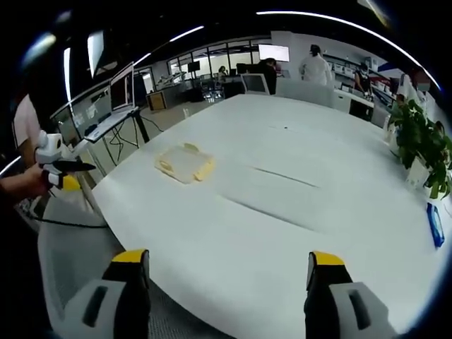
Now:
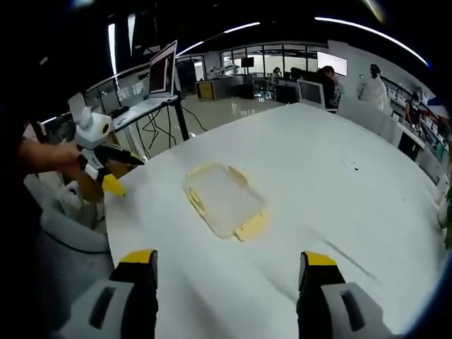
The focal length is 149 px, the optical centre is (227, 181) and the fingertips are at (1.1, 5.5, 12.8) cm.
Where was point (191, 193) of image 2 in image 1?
[162, 163]
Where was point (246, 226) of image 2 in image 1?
[201, 171]
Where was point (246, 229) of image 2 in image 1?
[201, 173]
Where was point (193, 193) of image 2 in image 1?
[163, 162]
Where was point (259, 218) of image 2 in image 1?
[208, 165]
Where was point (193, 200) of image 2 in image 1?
[163, 168]
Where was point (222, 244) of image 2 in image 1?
[187, 186]
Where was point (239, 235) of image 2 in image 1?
[198, 177]
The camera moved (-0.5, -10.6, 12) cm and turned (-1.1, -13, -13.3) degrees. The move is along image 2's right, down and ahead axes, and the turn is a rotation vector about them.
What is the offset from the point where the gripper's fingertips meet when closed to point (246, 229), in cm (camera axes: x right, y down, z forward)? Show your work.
Same point in image 1: (201, 173)
Lens distortion: small
Corrected for the turn = (201, 173) rotated by (1.1, 13, 13.3) degrees = (238, 168)
Disparity in y = 168 - 229 = -61 px
Pixels from centre = 168 - 181 = -13 px
Depth = (focal length × move down - pixels from centre × move ahead) / disparity = (149 × (-10.6) - (-13) × 12) / (-61) = (-1579.4 - (-156)) / (-61) = -1423.4 / (-61) = 23.3 cm
Right of the camera ≈ 3.1 cm
Down from the camera ≈ 7.9 cm
Offset = (right, down, depth) - fingertips = (3.1, 7.9, 23.3) - (1.1, 5.5, 12.8) = (2.0, 2.4, 10.5) cm
Between the fingers? no
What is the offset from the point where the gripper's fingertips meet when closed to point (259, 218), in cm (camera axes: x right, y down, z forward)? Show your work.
Same point in image 1: (208, 165)
Lens distortion: small
Corrected for the turn = (208, 165) rotated by (1.1, 13, 13.3) degrees = (246, 162)
Disparity in y = 162 - 218 = -56 px
Pixels from centre = 162 - 181 = -19 px
Depth = (focal length × move down - pixels from centre × move ahead) / disparity = (149 × (-10.6) - (-19) × 12) / (-56) = (-1579.4 - (-228)) / (-56) = -1351.4 / (-56) = 24.1 cm
Right of the camera ≈ 5.4 cm
Down from the camera ≈ 6.2 cm
Offset = (right, down, depth) - fingertips = (5.4, 6.2, 24.1) - (1.1, 5.5, 12.8) = (4.3, 0.7, 11.3) cm
Between the fingers? no
